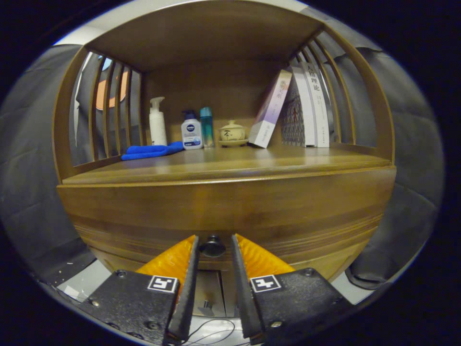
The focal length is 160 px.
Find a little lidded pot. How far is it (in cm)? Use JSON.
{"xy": [232, 132], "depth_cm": 38.7}
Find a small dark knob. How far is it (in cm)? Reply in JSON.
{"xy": [212, 246], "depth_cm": 12.8}
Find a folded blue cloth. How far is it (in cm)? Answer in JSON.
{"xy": [151, 151], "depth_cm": 34.9}
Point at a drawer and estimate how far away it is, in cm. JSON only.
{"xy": [225, 216], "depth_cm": 13.3}
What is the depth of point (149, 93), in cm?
43.5
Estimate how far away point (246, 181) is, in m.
0.122
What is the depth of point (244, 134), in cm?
40.0
